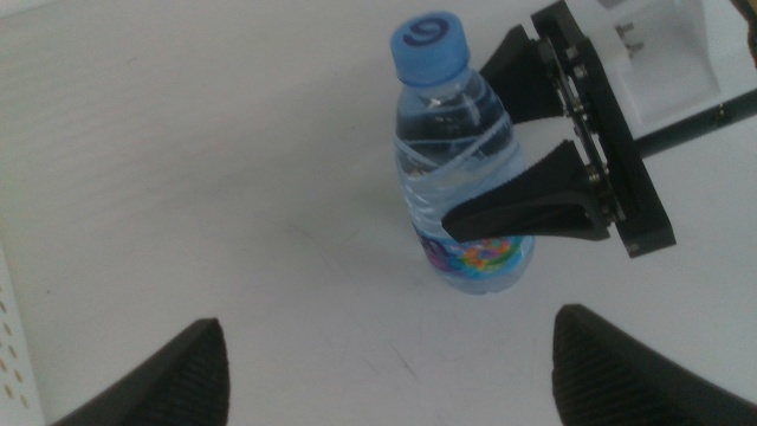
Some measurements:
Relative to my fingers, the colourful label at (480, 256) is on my right.
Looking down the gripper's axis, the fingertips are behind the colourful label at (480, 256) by 0.145 m.
